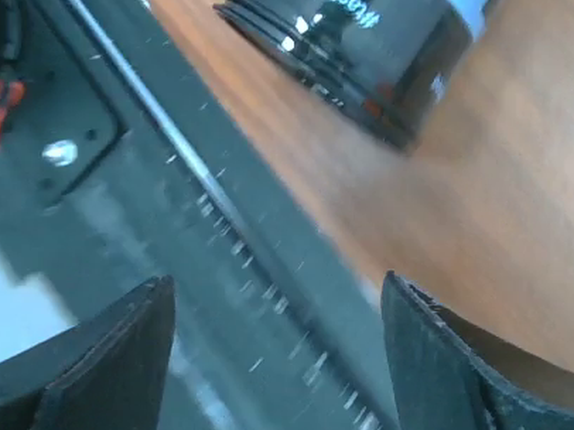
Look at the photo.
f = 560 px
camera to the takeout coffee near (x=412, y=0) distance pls 6.6 inches
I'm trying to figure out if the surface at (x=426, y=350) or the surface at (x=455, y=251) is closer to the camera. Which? The surface at (x=426, y=350)
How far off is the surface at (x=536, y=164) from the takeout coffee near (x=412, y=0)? 3.7 inches
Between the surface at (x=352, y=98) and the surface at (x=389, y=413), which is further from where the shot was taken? The surface at (x=389, y=413)
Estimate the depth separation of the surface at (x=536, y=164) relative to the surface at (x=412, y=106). 1.6 inches
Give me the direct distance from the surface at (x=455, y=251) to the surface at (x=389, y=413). 3.2 inches
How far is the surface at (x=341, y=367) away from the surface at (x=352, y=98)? 5.4 inches
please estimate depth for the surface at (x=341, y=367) 10.2 inches
